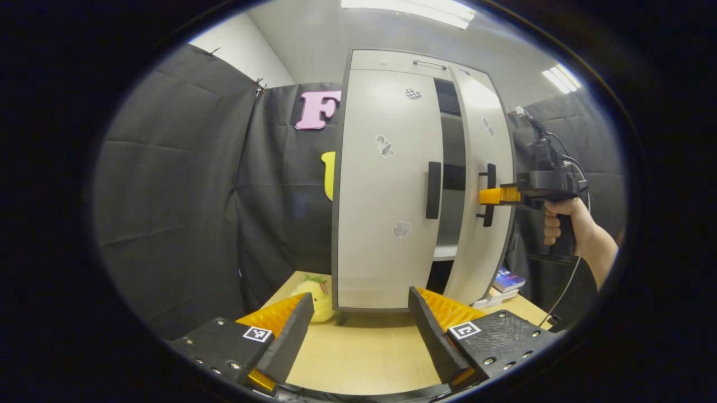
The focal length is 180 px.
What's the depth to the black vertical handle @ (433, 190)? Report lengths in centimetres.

about 36.9cm

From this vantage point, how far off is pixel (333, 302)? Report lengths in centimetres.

about 44.2cm

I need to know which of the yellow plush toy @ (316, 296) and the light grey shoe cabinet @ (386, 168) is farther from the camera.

the yellow plush toy

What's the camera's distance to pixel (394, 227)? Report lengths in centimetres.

about 41.3cm

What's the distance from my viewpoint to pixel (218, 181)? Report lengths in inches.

about 24.5in

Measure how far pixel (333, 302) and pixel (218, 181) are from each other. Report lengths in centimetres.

about 73.3cm

